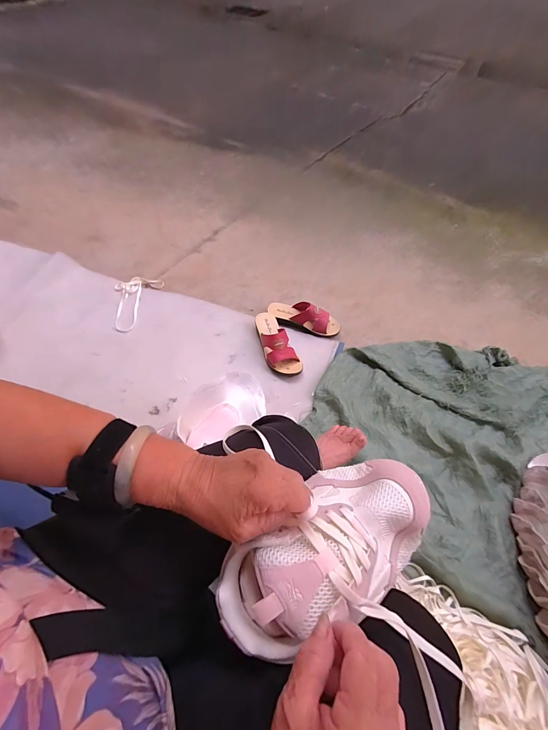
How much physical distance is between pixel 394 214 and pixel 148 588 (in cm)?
157.8

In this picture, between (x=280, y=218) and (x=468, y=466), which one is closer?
(x=468, y=466)

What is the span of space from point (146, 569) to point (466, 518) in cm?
70.0

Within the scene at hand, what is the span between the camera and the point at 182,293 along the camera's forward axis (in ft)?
3.66

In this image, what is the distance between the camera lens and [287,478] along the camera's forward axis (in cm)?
28.0

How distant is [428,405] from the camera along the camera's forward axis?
0.89m

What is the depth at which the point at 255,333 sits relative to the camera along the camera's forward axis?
0.99 m

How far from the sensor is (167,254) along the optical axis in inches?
47.41

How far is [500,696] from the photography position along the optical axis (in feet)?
1.69

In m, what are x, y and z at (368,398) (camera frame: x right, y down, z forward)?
(0.254, 0.091, 0.888)

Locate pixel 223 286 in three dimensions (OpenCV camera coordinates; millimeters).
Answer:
(-174, -272, 1136)

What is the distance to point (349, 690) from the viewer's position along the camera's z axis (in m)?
0.19

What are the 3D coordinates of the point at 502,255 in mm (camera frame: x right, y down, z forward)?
(924, -444, 1333)

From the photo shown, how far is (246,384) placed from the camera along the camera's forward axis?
0.65 meters

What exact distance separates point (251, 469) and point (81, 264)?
120.5cm

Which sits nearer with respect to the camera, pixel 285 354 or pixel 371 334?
pixel 285 354

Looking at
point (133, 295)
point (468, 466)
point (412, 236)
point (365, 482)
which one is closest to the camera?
point (365, 482)

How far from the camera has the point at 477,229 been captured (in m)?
1.44

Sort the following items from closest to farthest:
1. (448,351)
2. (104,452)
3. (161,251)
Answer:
(104,452)
(448,351)
(161,251)

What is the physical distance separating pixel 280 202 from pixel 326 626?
5.011 feet

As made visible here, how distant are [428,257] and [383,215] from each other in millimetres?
294

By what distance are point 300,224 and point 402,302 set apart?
56.8cm

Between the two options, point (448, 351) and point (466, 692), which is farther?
point (448, 351)
